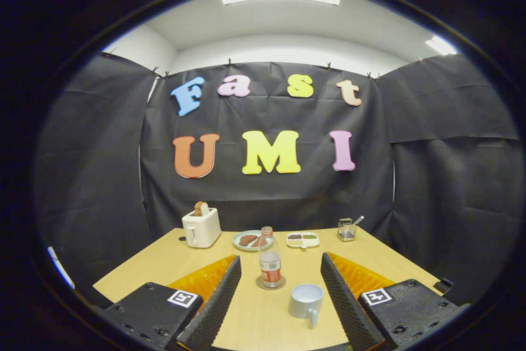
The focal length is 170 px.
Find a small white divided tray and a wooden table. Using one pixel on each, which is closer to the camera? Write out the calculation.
Small white divided tray: at (303, 240), depth ≈ 79.7 cm
Wooden table: at (151, 263), depth ≈ 46.5 cm
Compare the depths: 46.5 < 79.7
Answer: wooden table
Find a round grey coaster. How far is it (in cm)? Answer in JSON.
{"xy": [271, 287], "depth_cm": 42.9}
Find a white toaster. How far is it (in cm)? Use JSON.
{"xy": [201, 228], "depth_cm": 66.6}
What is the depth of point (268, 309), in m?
0.321
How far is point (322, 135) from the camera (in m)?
0.996
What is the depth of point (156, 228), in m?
0.926
